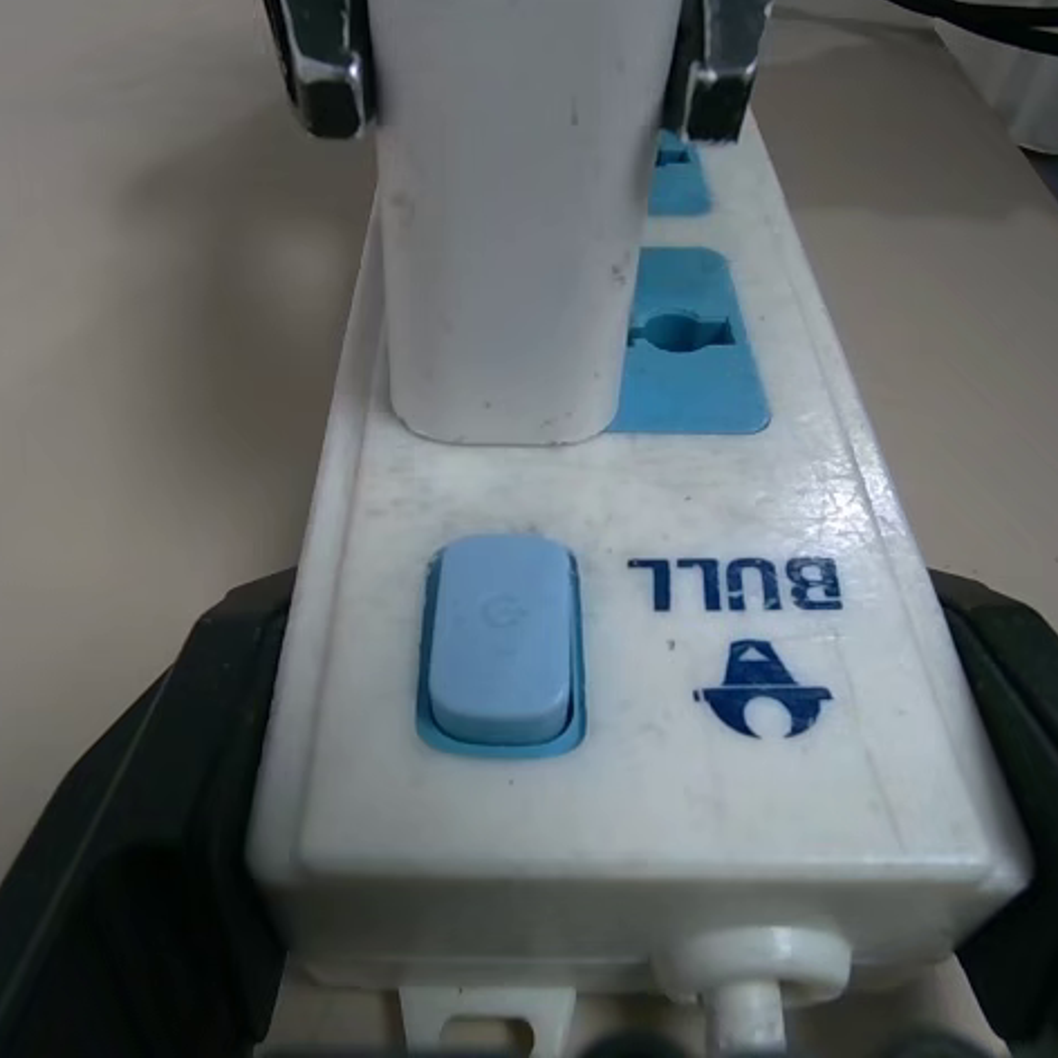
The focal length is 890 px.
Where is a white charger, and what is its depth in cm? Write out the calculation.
Pixel: (541, 209)
Edge pixels: (377, 214), (646, 214)
Size in the image = 646 - 377 = 269 px
Actual size ≈ 2.3 cm
Depth = focal length · actual size / size in the image = 890 · 2.3 / 269 = 7.6 cm
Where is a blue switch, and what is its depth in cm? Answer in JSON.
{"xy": [498, 648], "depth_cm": 6.9}
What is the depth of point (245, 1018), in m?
0.068
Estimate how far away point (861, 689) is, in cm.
7.1
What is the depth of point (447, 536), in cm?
7.9
